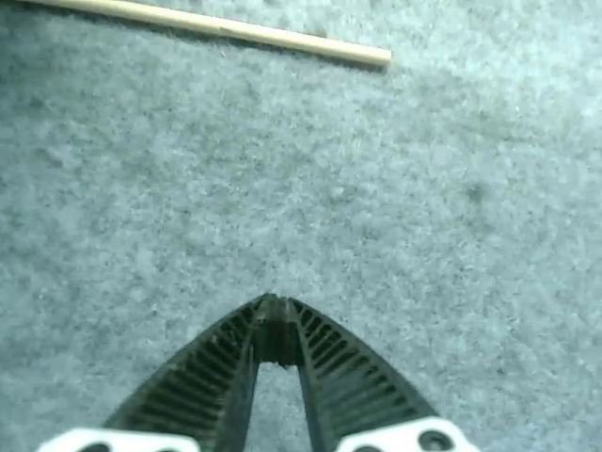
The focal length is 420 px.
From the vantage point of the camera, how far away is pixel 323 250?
16.4 cm

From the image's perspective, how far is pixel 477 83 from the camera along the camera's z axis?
19.6 centimetres

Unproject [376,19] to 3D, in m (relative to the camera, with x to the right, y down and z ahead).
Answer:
(0.030, -0.096, 0.197)

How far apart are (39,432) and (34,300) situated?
0.138 ft

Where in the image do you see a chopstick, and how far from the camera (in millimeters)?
(225, 29), 182 millimeters

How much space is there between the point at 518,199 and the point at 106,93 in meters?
0.17

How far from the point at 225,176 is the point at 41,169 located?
0.215 ft

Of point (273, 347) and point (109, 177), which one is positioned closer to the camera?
point (273, 347)

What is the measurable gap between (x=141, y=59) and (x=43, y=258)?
8.6cm

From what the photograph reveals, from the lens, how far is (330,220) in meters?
0.17

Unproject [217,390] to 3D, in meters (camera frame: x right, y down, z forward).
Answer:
(-0.020, 0.034, 0.089)

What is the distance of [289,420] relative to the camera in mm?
146

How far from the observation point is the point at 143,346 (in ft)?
0.48

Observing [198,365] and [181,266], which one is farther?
[181,266]

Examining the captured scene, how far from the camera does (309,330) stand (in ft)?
0.37

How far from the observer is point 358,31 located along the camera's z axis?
0.19 m

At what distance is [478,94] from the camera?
19.4 cm

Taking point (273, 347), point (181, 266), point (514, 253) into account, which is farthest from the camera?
point (514, 253)
